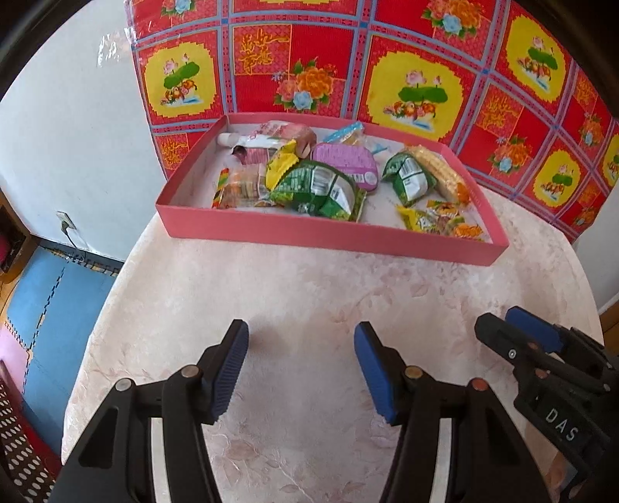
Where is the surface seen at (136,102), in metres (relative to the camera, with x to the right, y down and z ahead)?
(-0.244, -0.242, 0.228)

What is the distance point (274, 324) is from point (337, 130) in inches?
9.08

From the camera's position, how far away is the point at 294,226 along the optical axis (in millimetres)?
144

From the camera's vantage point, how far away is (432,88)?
0.18 metres

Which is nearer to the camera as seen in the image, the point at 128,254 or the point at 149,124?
the point at 149,124

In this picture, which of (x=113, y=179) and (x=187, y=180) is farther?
(x=113, y=179)

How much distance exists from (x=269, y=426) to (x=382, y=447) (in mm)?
62

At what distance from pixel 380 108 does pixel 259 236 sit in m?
0.21

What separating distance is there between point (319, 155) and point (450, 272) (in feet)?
0.47

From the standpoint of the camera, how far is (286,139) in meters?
0.19

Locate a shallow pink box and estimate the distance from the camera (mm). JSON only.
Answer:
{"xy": [329, 236], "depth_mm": 150}

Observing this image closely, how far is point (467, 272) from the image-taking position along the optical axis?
0.533 feet

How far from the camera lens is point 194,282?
0.14 m

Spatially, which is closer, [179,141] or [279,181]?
[279,181]

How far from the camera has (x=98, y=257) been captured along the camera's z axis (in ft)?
2.31

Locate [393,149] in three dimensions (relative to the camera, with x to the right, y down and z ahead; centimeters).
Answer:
(11.6, -14.1, 25.2)

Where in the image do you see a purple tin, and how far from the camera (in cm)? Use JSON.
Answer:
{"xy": [346, 165], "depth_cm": 18.5}

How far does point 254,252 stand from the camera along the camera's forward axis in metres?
0.16

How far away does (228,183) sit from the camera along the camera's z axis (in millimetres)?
167
